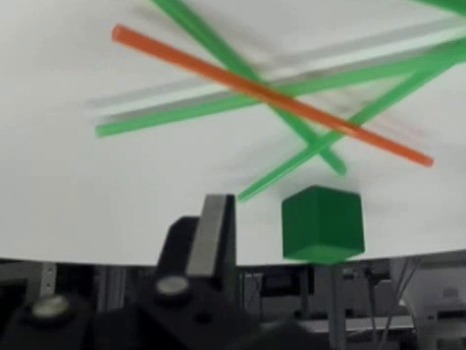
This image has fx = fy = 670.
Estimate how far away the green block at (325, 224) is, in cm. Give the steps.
Actual size ≈ 6.6 cm
Edges: (282, 226), (363, 223)
Apparent size = √((363 − 282)² + (226 − 223)²) = 81 px
Depth = focal length × actual size ÷ apparent size = 670 × 6.6 ÷ 81 = 54.6 cm
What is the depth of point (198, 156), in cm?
46.9
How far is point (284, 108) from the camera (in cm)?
36.4
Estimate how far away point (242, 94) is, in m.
0.374
